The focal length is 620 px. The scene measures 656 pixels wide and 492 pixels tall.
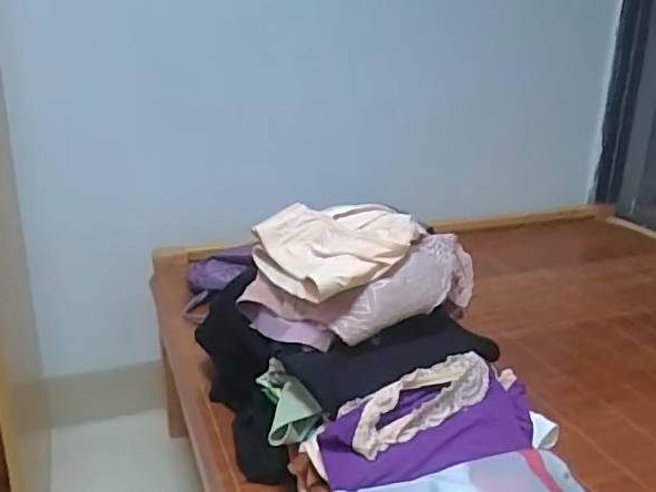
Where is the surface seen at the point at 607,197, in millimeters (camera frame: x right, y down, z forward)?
(977, -168, 2150)

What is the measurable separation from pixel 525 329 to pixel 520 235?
2.255 feet

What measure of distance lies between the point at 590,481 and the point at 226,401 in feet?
1.51

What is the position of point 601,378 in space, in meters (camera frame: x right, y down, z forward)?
(0.415, 0.201, 0.936)

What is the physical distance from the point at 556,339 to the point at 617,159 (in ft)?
4.12

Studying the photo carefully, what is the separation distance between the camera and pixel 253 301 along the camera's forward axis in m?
0.77

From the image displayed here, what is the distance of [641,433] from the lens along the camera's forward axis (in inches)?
31.54

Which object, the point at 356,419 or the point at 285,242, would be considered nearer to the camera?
the point at 356,419

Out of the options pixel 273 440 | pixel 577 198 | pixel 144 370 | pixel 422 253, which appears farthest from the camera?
pixel 577 198

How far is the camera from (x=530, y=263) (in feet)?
5.67

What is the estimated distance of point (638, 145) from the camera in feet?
6.68

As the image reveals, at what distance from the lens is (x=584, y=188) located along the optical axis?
7.191 ft

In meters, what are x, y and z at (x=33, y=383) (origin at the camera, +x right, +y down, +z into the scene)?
(-0.714, 0.335, 1.506)

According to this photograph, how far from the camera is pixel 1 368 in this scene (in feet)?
3.08

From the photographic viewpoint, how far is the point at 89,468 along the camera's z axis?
1.56m

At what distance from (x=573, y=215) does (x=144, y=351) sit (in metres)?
1.30

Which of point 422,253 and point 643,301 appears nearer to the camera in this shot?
point 422,253

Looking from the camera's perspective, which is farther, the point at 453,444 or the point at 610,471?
the point at 610,471

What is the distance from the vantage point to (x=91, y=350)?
1.60m

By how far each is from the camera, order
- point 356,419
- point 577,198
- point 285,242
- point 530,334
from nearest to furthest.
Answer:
point 356,419, point 285,242, point 530,334, point 577,198

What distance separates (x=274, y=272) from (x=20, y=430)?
1.12 metres

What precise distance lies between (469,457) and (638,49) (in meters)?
1.90

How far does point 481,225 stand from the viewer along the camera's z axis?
5.695 ft
